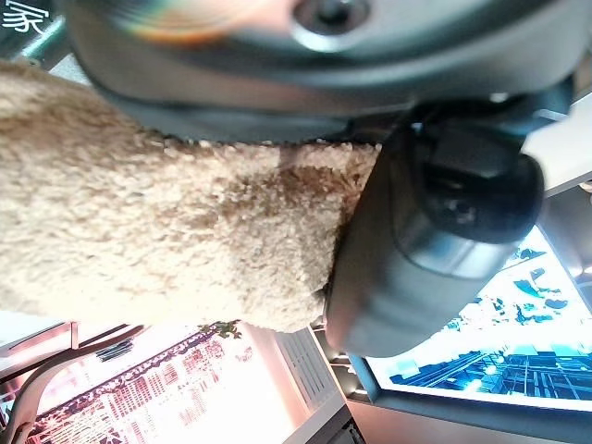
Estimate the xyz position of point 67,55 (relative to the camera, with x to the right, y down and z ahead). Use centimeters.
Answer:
(-21.2, -15.7, 24.6)

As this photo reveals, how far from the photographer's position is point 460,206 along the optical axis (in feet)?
0.208

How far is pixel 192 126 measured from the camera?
0.071 meters

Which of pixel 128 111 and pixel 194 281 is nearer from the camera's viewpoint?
pixel 128 111

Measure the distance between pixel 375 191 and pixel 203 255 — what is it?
0.057 metres

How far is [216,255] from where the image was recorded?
90mm

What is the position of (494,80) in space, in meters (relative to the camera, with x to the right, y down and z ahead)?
(0.036, -0.030, 0.055)

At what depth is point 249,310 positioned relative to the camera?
0.098 metres

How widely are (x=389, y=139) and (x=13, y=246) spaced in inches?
4.15

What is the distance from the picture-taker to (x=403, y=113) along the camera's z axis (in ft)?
0.218

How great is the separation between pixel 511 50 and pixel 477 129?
0.016 metres

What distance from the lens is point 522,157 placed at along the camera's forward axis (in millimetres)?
67

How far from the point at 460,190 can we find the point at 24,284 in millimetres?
120

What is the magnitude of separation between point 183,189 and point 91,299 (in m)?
0.047

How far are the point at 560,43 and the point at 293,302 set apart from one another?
0.093 meters

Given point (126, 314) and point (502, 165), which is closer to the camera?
point (502, 165)

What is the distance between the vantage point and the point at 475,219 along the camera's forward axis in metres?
0.063

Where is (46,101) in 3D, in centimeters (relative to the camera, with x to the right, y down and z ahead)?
(-6.9, -3.5, 7.4)

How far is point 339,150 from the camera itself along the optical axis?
8.5cm

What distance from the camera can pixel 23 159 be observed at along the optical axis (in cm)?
7.3

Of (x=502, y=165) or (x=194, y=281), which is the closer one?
(x=502, y=165)
